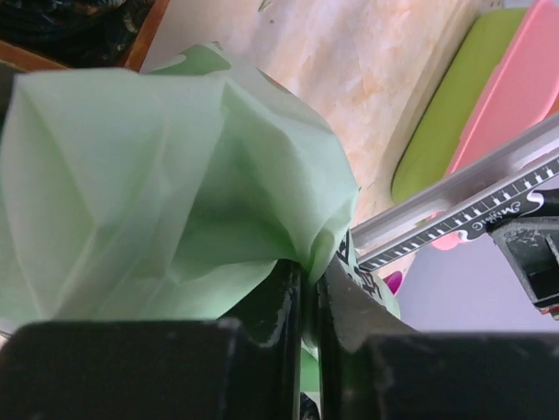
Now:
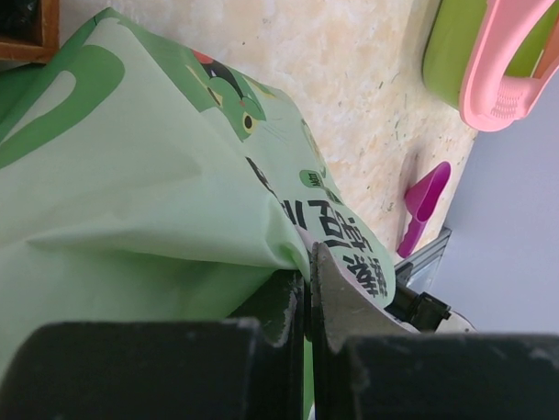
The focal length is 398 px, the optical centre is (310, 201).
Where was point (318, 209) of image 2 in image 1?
hidden
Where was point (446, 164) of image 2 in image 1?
[399, 273]
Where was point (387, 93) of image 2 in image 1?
[362, 197]
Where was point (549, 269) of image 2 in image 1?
hidden
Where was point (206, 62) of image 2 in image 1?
hidden
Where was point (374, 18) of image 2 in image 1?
[367, 130]
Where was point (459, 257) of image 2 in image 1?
hidden
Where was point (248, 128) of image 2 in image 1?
hidden
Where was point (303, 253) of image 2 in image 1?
moved
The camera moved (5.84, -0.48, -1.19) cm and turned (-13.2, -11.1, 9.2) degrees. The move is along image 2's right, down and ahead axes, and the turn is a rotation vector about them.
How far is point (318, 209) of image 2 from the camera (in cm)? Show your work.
Match in image 1: hidden, so can't triangulate
Estimated depth ≈ 19.2 cm
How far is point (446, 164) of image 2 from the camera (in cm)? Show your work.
Match in image 1: (399, 273)
Lens distortion: small
Corrected for the turn = (399, 273) rotated by (13.2, 11.1, -9.2) degrees = (487, 160)
Shift in x = 487 − 446 = 41 px
Pixels from centre = 487 − 310 = 177 px
Depth = (focal length × move right − pixels from centre × move ahead) ÷ shift = (398 × 5.84 − 177 × (-1.19)) ÷ 41 = (2324.32 − (-210.63)) ÷ 41 = 2534.95 ÷ 41 = 61.8 cm
